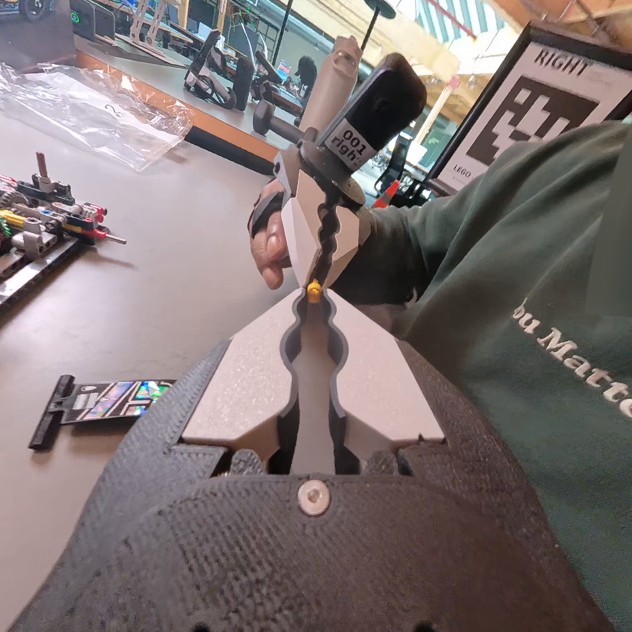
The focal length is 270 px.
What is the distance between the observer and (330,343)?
0.108 meters

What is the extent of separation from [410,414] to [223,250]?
311mm

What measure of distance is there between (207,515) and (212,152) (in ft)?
2.343

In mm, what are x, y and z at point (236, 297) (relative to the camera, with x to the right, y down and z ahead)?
(-83, -19, 276)

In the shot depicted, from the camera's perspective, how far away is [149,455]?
0.060m

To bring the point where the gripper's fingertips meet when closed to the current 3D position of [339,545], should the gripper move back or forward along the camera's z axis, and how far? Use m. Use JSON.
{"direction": "back", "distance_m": 0.108}

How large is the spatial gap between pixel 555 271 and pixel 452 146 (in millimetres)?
555

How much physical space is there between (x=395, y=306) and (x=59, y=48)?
0.685 meters

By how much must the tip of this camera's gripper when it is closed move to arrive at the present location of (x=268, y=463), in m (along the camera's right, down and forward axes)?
(-0.031, 0.110, 0.019)

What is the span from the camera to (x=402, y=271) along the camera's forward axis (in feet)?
1.389

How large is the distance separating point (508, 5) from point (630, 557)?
6.018 metres

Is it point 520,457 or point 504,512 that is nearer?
point 504,512

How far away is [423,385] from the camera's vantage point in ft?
0.258

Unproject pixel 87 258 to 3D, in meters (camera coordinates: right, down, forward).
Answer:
(-0.199, -0.050, 0.231)

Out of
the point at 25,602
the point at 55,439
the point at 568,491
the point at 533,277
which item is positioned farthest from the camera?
the point at 533,277

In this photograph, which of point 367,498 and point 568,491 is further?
point 568,491

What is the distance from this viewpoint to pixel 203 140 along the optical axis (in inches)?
22.67

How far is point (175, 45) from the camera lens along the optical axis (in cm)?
386.6

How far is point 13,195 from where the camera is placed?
20.8 centimetres

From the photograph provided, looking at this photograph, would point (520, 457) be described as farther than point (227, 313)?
No

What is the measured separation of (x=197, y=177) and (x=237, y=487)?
518 millimetres

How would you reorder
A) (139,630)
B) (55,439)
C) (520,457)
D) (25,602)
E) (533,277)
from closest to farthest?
(139,630)
(25,602)
(55,439)
(520,457)
(533,277)

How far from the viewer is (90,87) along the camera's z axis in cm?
43.1

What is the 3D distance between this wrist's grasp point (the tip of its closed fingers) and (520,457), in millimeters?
192

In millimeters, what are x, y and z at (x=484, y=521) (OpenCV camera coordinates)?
(30, 37, 47)

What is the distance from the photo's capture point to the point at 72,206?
229 mm

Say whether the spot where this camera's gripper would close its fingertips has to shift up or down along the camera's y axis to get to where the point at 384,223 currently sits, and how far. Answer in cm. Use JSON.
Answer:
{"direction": "up", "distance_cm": 12.2}
